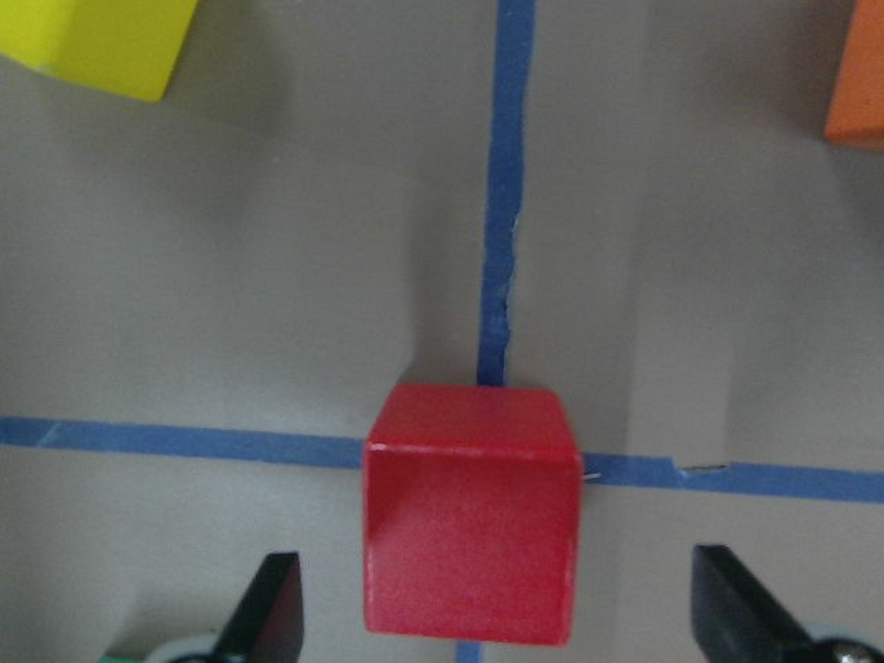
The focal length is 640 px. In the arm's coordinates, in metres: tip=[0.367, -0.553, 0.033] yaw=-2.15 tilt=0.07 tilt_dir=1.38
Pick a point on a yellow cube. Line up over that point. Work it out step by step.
Yellow cube: pixel (118, 47)
Going straight down, the gripper lands at: (492, 562)
Error right in the picture ≈ -0.084 m
Error up in the picture ≈ 0.125 m
Picture right, in the arm's axes = (cos(yaw), sin(yaw)) = (cos(-2.15), sin(-2.15)) = (-0.547, -0.837)
Picture up, in the arm's axes = (-sin(yaw), cos(yaw)) = (0.837, -0.547)
Move = error right × picture right + error up × picture up = -0.084 × (-0.547, -0.837) + 0.125 × (0.837, -0.547) = (0.151, 0.002) m
Target = tip + move = (0.367, -0.553) + (0.151, 0.002) = (0.518, -0.551) m
Length of the move = √(0.151² + 0.002²) = 0.151 m
Lined up to begin with (within 0.02 m)? 0.151 ≥ 0.02, so no
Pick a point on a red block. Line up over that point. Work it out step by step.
Red block: pixel (474, 468)
Going straight down, the gripper lands at: (492, 562)
Error right in the picture ≈ -0.004 m
Error up in the picture ≈ 0.027 m
Picture right, in the arm's axes = (cos(yaw), sin(yaw)) = (cos(-2.15), sin(-2.15)) = (-0.547, -0.837)
Picture up, in the arm's axes = (-sin(yaw), cos(yaw)) = (0.837, -0.547)
Move = error right × picture right + error up × picture up = -0.004 × (-0.547, -0.837) + 0.027 × (0.837, -0.547) = (0.025, -0.011) m
Target = tip + move = (0.367, -0.553) + (0.025, -0.011) = (0.392, -0.564) m
Length of the move = √(0.025² + (-0.011)²) = 0.027 m
Lined up to begin with (within 0.02 m)? 0.027 ≥ 0.02, so no
